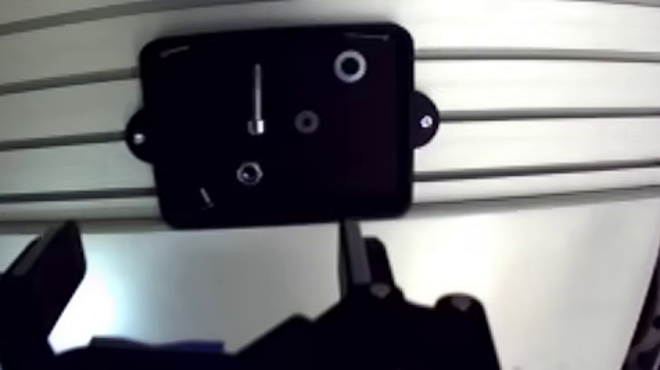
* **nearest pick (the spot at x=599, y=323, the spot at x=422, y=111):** spot at x=422, y=111
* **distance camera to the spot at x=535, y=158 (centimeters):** 43.0
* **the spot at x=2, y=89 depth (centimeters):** 38.3
